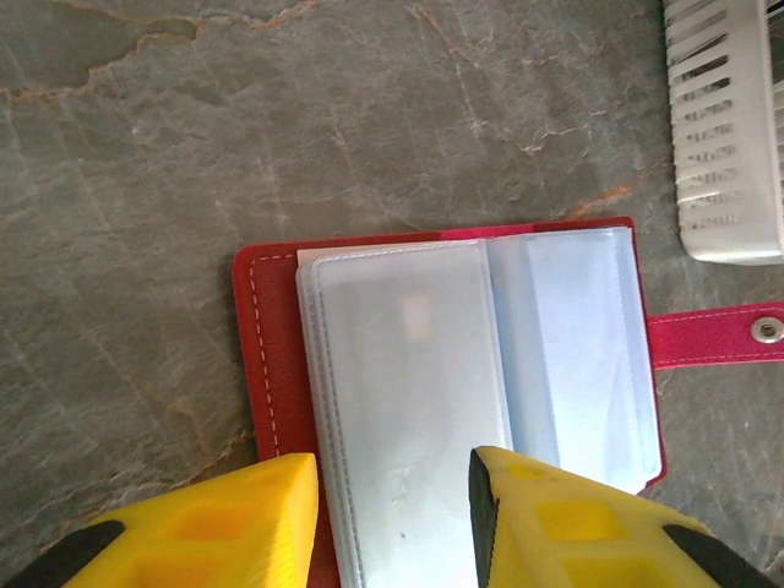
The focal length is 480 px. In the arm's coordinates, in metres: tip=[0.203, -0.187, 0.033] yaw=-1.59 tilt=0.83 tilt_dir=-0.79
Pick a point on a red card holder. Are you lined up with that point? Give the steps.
Red card holder: pixel (698, 337)
Where the gripper would land if it went straight down: (355, 461)
Error right in the picture ≈ 0.148 m
Error up in the picture ≈ 0.026 m
Picture right, in the arm's axes = (cos(yaw), sin(yaw)) = (cos(-1.59), sin(-1.59)) = (-0.019, -1.000)
Picture up, in the arm's axes = (-sin(yaw), cos(yaw)) = (1.000, -0.019)
Move = error right × picture right + error up × picture up = 0.148 × (-0.019, -1.000) + 0.026 × (1.000, -0.019) = (0.023, -0.148) m
New position = tip + move = (0.203, -0.187) + (0.023, -0.148) = (0.226, -0.335) m
Distance to move = √(0.023² + (-0.148)²) = 0.150 m
Lined up (within 0.02 m)? 0.150 ≥ 0.02, so no
